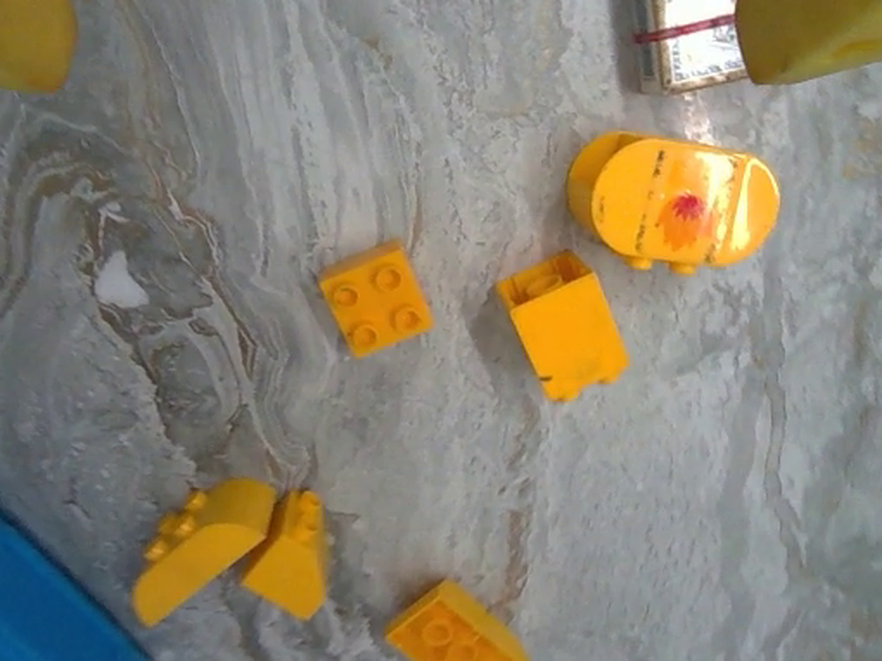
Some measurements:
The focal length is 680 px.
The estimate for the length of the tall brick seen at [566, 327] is 5 cm.
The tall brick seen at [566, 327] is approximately 3 cm in width.
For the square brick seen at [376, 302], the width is 3 cm.
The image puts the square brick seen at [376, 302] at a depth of 24 cm.
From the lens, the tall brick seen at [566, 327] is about 23 cm away.
